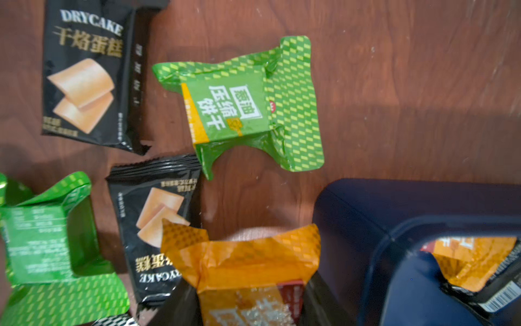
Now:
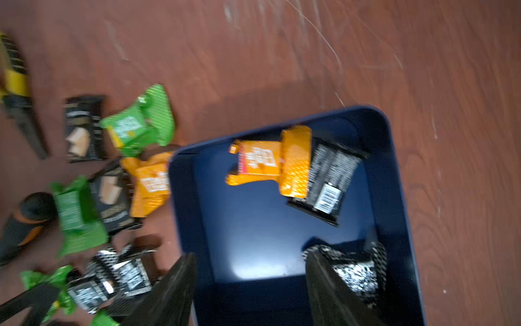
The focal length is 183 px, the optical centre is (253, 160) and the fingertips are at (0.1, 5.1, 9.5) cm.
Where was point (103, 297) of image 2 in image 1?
out of view
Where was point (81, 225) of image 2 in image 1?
[67, 280]
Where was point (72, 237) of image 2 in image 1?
[39, 303]
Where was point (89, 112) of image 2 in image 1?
[125, 29]
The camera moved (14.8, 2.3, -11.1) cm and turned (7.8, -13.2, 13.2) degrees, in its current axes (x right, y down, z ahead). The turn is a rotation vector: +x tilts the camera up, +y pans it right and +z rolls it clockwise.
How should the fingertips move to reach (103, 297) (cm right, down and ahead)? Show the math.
Match in image 1: out of view, so can't triangulate
Estimated depth ≈ 21.7 cm
Right of the camera ≈ -17.9 cm
Down from the camera ≈ 15.2 cm
Offset = (right, down, depth) - fingertips = (-17.9, 15.2, 21.7) - (0.1, 5.1, 9.5) = (-18.0, 10.1, 12.2) cm
If I closed now, would that point be between the fingertips? no
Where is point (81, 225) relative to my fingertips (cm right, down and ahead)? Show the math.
Match in image 1: (67, 280)
Lens distortion: small
Without the rotation = (67, 280) rotated by (-7.8, 13.2, -13.2) degrees = (153, 328)
Parallax in y = 328 - 225 = 103 px
Pixels from centre = 328 - 160 = 168 px
Depth = (focal length * move down - pixels from centre * move ahead) / parallax = (183 * 2.3 - 168 * (-11.1)) / 103 = (420.9 - (-1864.8)) / 103 = 2285.7 / 103 = 22.2 cm
Right of the camera ≈ -20.9 cm
Down from the camera ≈ 7.4 cm
Offset = (right, down, depth) - fingertips = (-20.9, 7.4, 22.2) - (0.1, 5.1, 9.5) = (-21.0, 2.3, 12.7) cm
If I closed now, would that point be between the fingertips? no
